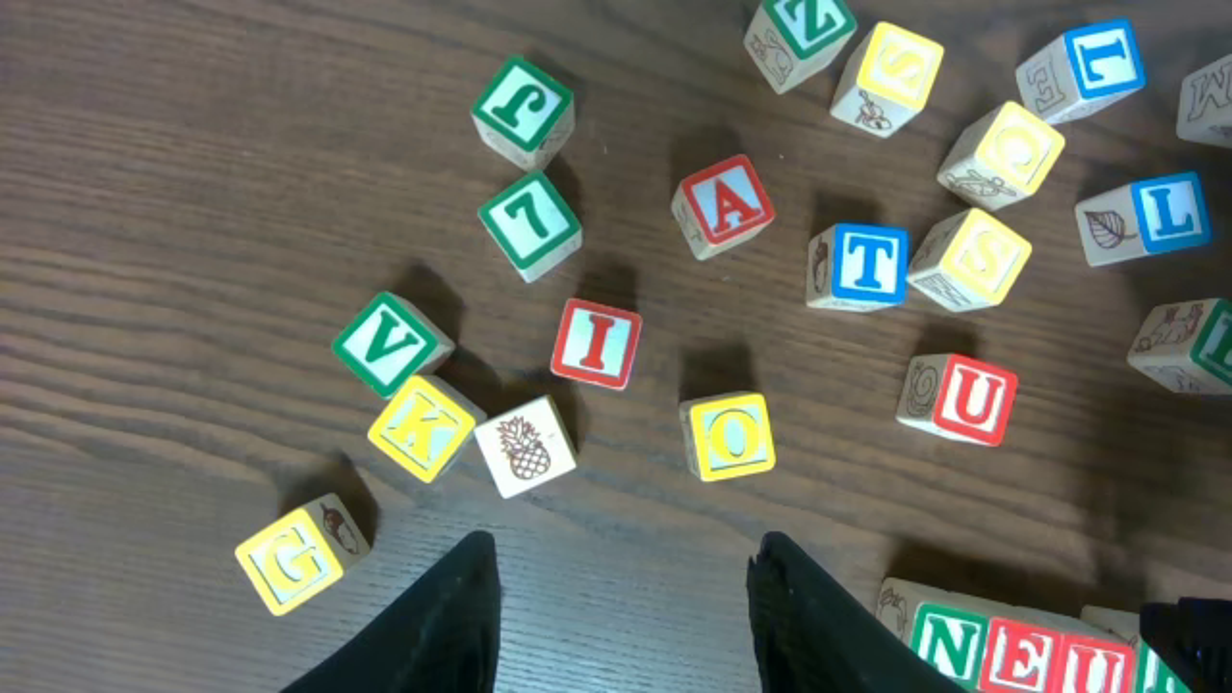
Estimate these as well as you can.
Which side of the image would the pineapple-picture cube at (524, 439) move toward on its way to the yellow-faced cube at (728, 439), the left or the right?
Right.
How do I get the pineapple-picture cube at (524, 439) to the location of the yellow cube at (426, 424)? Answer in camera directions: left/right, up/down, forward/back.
36 millimeters to the left, 6 millimeters up, 2 millimeters back.
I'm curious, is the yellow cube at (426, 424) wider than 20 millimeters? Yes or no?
Yes.
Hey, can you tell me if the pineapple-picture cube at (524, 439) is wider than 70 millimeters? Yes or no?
No.
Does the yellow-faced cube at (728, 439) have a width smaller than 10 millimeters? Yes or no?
No.
